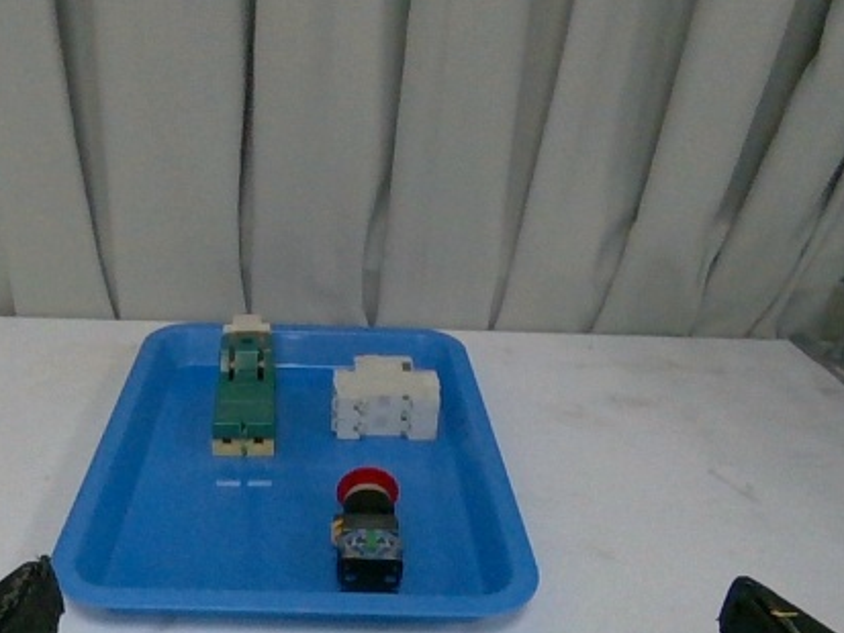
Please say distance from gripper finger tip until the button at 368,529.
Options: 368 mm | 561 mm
368 mm
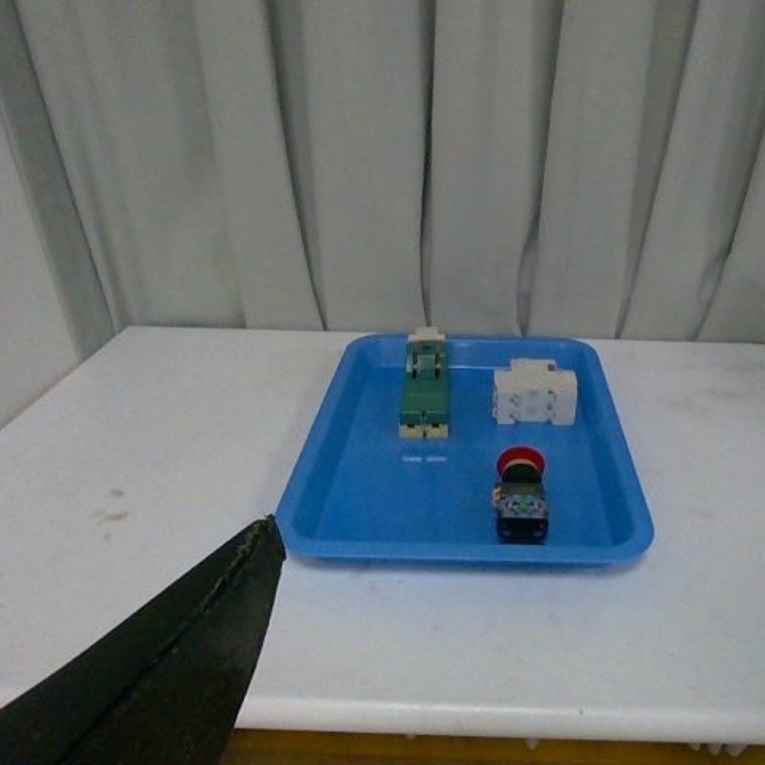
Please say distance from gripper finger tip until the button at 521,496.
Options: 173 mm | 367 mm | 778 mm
367 mm
